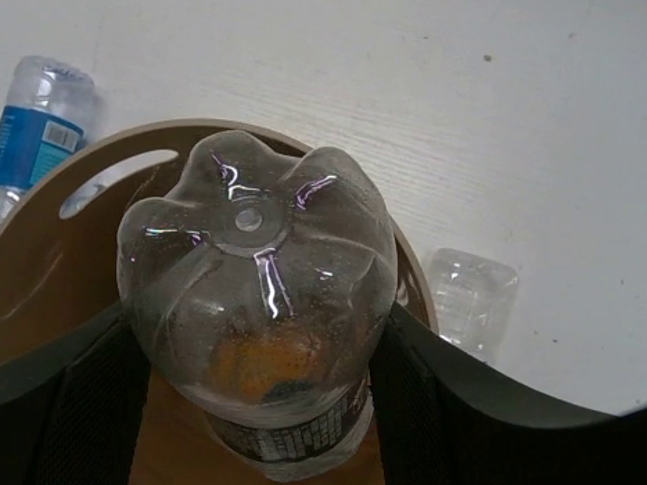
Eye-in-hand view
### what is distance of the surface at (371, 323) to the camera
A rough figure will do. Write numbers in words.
one hundred twenty-three millimetres

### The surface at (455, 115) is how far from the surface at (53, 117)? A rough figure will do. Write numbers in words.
three hundred thirty millimetres

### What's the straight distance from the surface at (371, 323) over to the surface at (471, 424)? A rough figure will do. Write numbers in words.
fifty-two millimetres

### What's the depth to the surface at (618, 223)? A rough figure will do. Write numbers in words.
four hundred sixty-four millimetres

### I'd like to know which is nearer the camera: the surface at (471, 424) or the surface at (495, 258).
the surface at (471, 424)

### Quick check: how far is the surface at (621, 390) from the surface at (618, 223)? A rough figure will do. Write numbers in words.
one hundred thirty-five millimetres

